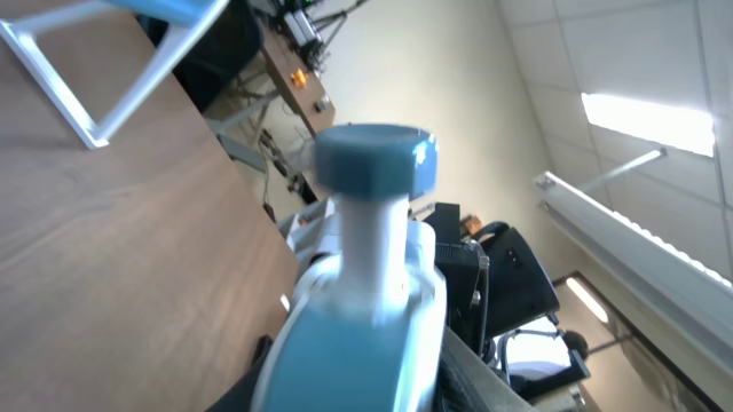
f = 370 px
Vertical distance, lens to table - 0.373 m.
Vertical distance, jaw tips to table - 0.342 m.
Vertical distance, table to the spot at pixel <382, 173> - 0.369 m.
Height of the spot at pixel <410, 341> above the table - 0.360 m.
